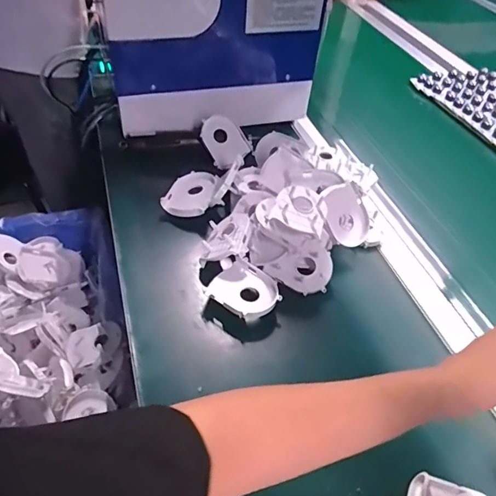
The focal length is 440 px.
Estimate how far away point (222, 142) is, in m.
0.700
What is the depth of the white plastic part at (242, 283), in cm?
52.7
